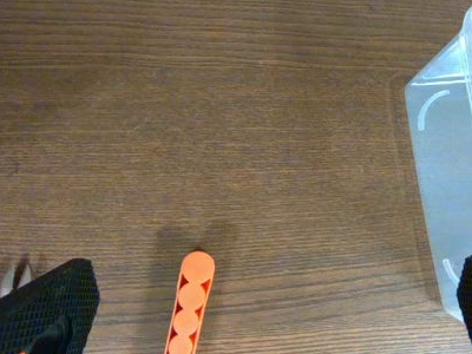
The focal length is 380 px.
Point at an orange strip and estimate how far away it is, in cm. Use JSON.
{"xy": [197, 267], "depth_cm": 21.9}
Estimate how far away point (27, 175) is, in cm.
24.1
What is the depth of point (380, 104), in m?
0.278
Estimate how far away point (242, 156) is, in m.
0.259
